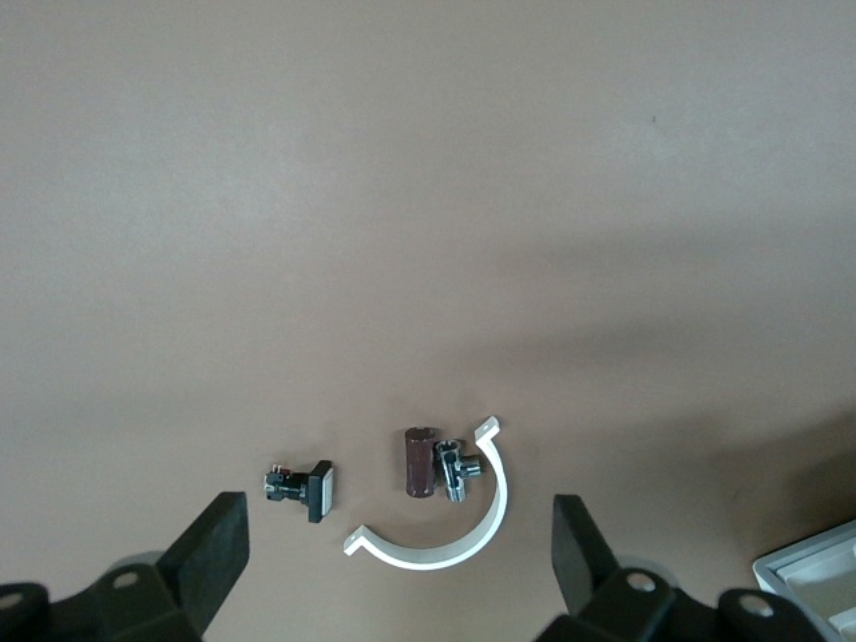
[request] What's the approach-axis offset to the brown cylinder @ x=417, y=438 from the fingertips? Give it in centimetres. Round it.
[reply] 32 centimetres more.
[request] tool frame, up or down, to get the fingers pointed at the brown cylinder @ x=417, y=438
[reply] The gripper should go down.
